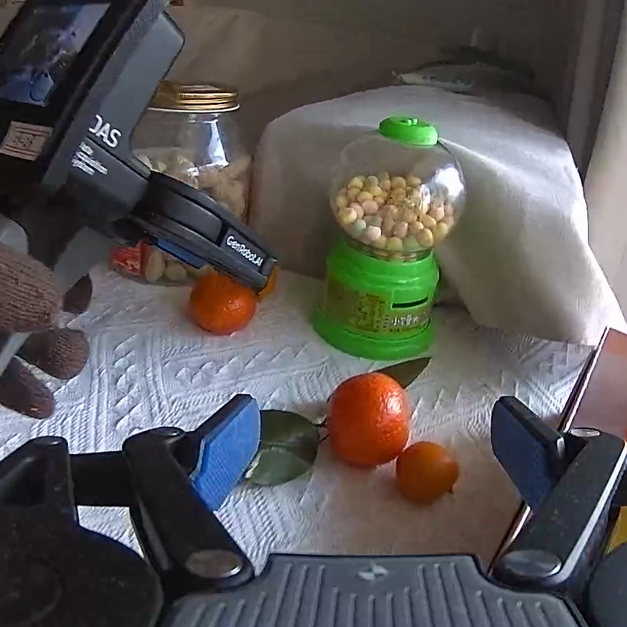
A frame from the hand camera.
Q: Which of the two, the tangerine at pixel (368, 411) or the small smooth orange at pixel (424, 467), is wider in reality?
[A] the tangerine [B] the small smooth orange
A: [A] the tangerine
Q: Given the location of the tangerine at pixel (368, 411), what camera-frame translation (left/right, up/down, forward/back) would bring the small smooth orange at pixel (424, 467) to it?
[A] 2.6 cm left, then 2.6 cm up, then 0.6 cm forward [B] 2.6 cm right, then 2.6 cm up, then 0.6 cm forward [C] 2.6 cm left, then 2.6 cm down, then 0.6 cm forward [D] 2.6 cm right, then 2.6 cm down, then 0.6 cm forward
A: [A] 2.6 cm left, then 2.6 cm up, then 0.6 cm forward
